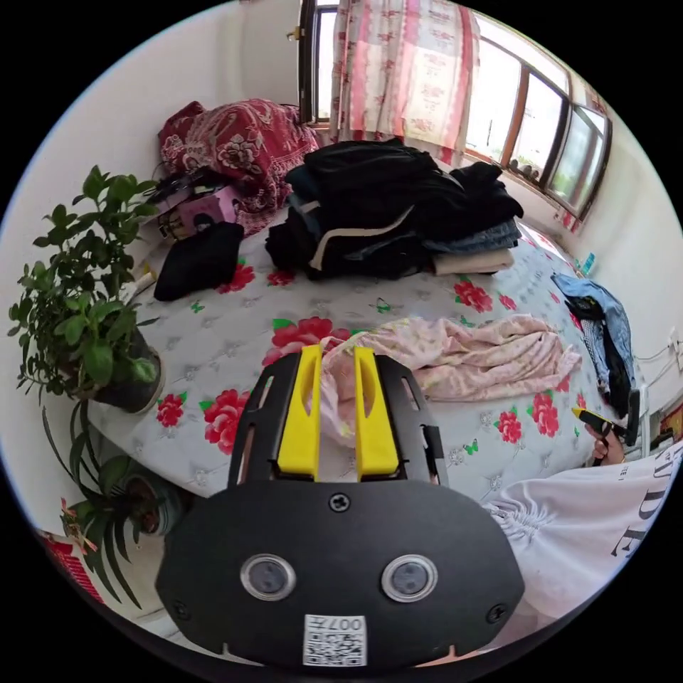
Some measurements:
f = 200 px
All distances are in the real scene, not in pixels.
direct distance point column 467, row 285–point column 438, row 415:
44.4cm
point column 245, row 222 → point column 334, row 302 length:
56.3cm
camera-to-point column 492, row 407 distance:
35.7cm
